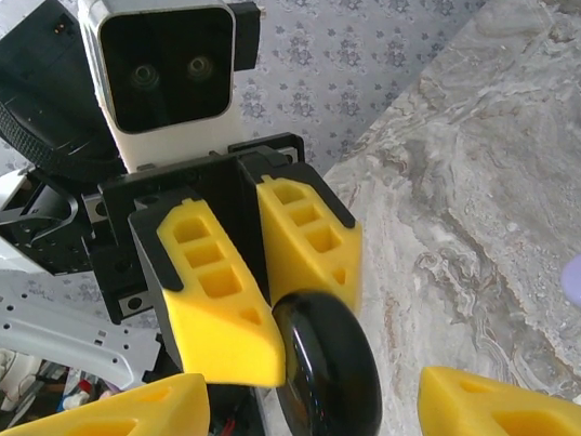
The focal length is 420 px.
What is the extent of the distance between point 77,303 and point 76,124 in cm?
67.3

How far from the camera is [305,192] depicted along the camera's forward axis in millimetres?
156

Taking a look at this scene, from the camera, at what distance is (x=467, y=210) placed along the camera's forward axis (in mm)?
471

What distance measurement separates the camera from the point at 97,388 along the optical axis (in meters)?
0.931

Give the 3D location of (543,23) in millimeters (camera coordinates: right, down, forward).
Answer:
(336, -259, 549)

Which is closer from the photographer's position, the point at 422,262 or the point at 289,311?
the point at 289,311

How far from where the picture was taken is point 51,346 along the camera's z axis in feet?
1.491

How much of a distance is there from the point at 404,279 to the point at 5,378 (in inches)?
50.60

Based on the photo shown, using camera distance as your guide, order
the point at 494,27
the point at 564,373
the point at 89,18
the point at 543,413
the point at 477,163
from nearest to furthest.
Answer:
the point at 543,413, the point at 89,18, the point at 564,373, the point at 477,163, the point at 494,27

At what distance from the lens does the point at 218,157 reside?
0.170m

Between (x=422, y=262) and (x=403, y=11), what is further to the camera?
(x=403, y=11)

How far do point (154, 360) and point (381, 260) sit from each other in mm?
300

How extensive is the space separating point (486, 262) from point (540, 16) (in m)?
0.378

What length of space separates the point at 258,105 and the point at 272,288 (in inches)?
23.37

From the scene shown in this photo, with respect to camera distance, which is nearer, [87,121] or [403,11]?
[87,121]

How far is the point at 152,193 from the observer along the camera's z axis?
158 mm

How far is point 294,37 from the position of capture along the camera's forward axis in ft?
2.240

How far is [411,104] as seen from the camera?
0.670 metres

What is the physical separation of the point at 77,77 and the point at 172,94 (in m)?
0.090

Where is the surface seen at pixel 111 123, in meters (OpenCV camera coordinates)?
(-0.060, -0.032, 0.145)

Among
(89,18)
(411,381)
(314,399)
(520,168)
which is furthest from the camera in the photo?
(520,168)

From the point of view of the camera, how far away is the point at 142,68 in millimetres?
132

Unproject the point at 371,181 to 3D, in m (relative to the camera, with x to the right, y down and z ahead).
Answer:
(0.123, -0.055, 0.636)
